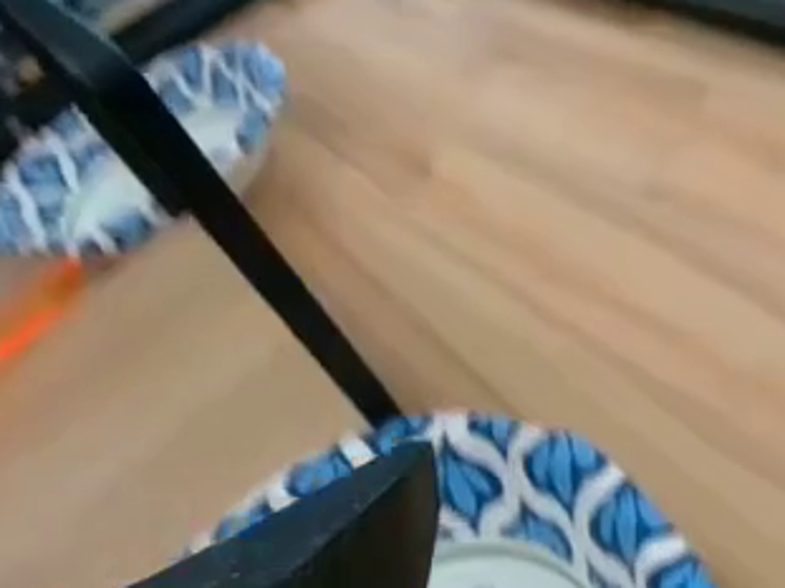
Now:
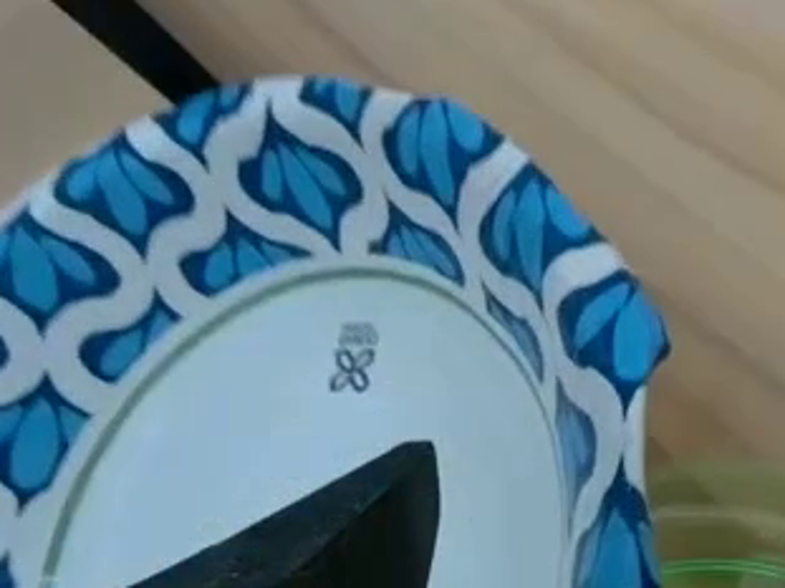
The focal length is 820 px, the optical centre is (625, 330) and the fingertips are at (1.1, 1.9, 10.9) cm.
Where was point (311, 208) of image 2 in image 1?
[463, 503]
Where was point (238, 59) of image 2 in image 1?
[417, 396]
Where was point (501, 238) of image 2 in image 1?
[605, 529]
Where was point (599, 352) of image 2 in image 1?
out of view
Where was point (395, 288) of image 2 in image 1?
[516, 564]
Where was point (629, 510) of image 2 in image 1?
out of view
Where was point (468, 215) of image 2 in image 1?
[581, 513]
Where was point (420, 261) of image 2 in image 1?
[538, 543]
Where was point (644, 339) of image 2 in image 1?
out of view
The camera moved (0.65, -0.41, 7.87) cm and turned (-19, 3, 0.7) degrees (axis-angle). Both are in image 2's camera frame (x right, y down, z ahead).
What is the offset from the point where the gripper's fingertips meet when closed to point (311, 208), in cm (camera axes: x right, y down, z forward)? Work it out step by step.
In image 1: (463, 503)
Lens distortion: small
With the camera's turn undone = (463, 503) rotated by (19, -3, -0.7) degrees = (421, 231)
Shift in x = 421 − 311 = 110 px
Pixels from centre = 421 − 625 = -204 px
Depth = (focal length × move right − pixels from centre × move ahead) ÷ shift = (820 × 0.65 − (-204) × 7.87) ÷ 110 = (533 − (-1605.48)) ÷ 110 = 2138.48 ÷ 110 = 19.4 cm
Right of the camera = (x − centre x) × depth ÷ focal length = (311 − 625) × 19.4 ÷ 820 = -7.4 cm
Down from the camera = (y − centre y) × depth ÷ focal length = (208 − 330) × 19.4 ÷ 820 = -2.9 cm
Offset = (right, down, depth) − fingertips = (-7.4, -2.9, 19.4) − (1.1, 1.9, 10.9) = (-8.5, -4.8, 8.5) cm
Between the fingers? no
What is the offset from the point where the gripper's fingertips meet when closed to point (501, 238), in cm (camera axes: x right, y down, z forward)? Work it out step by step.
In image 1: (605, 529)
Lens distortion: small
With the camera's turn undone = (605, 529) rotated by (19, -3, -0.7) degrees = (563, 254)
Shift in x = 563 − 501 = 62 px
Pixels from centre = 563 − 625 = -62 px
Depth = (focal length × move right − pixels from centre × move ahead) ÷ shift = (820 × 0.65 − (-62) × 7.87) ÷ 62 = (533 − (-487.94)) ÷ 62 = 1020.94 ÷ 62 = 16.5 cm
Right of the camera = (x − centre x) × depth ÷ focal length = (501 − 625) × 16.5 ÷ 820 = -2.5 cm
Down from the camera = (y − centre y) × depth ÷ focal length = (238 − 330) × 16.5 ÷ 820 = -1.9 cm
Offset = (right, down, depth) − fingertips = (-2.5, -1.9, 16.5) − (1.1, 1.9, 10.9) = (-3.6, -3.8, 5.6) cm
Between the fingers? no
